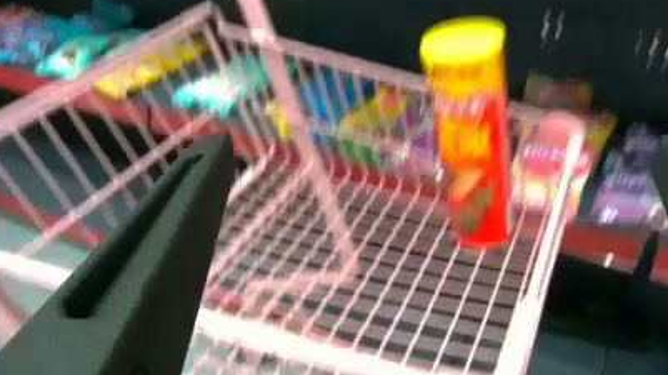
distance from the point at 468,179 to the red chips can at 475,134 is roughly 5 cm
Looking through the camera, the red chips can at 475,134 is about 45 cm away.
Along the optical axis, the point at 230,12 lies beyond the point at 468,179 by 71 cm.
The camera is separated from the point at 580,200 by 69 cm.
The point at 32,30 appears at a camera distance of 134 cm.
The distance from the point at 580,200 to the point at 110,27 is 111 cm.
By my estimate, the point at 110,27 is 131 cm from the camera.
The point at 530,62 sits 88 cm from the camera.
